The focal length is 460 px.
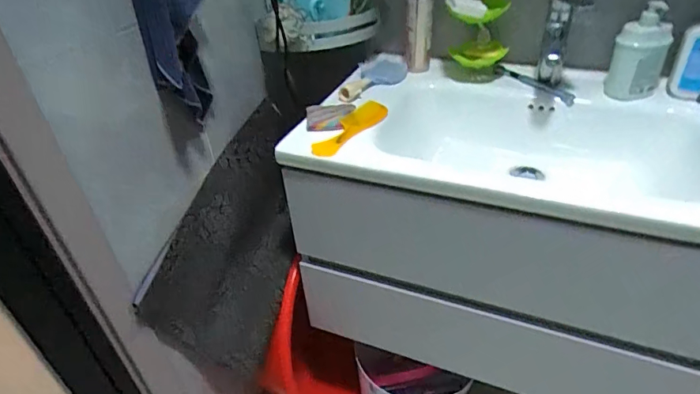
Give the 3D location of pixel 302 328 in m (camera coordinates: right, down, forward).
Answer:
(-0.106, 0.298, 1.044)

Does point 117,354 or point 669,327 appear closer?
point 669,327

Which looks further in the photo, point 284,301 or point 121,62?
point 284,301

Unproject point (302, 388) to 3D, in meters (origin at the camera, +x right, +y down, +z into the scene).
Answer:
(-0.117, 0.476, 1.147)

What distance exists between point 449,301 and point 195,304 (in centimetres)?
48.5

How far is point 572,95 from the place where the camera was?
84.2 cm

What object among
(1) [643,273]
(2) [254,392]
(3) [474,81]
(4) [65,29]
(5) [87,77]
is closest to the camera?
(1) [643,273]

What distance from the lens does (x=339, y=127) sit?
2.614 feet

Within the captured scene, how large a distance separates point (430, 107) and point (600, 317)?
46.9 cm

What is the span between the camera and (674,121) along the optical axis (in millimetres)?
752

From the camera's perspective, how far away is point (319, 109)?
861 millimetres

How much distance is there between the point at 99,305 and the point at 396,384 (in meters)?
0.684

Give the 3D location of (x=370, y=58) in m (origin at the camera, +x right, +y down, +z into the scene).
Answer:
(0.047, -0.307, 1.027)

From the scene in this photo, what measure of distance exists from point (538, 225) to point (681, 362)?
0.311 meters

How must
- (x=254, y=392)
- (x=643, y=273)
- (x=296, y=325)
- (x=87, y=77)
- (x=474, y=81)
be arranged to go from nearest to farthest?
(x=643, y=273), (x=87, y=77), (x=474, y=81), (x=296, y=325), (x=254, y=392)

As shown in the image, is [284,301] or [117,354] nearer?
[117,354]

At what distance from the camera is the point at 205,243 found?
90.6 cm

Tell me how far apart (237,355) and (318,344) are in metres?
0.195

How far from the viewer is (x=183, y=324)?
0.896 m

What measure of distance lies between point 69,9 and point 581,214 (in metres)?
0.766

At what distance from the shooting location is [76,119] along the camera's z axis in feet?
2.883

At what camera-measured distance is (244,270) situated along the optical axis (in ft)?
3.138

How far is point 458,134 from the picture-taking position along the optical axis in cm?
90.4
